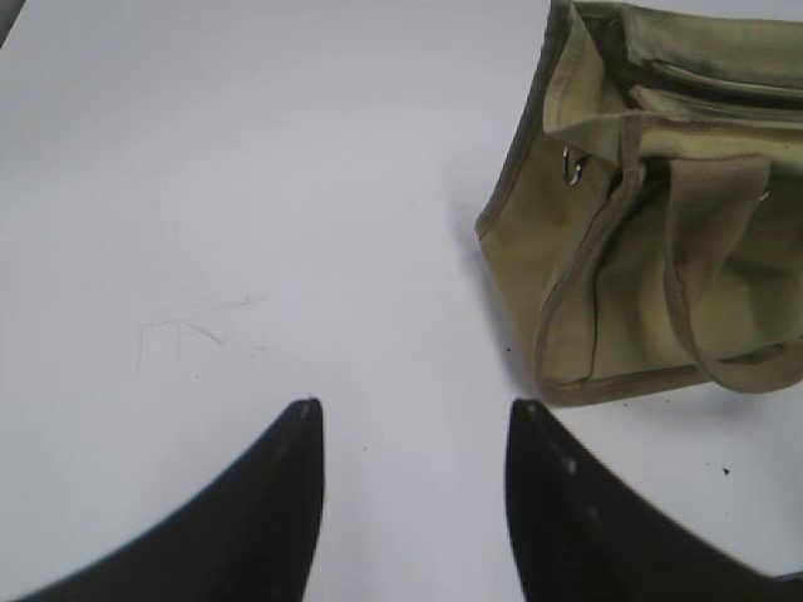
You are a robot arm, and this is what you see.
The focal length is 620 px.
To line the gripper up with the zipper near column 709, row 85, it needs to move 14.7 centimetres right.
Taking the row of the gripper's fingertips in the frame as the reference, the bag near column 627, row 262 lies above it.
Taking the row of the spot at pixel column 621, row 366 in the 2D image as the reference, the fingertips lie below it.
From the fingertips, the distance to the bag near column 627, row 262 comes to 26.1 centimetres.
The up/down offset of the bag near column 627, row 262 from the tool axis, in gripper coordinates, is 3.9 centimetres down.
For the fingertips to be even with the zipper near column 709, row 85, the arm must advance 22.2 centimetres.
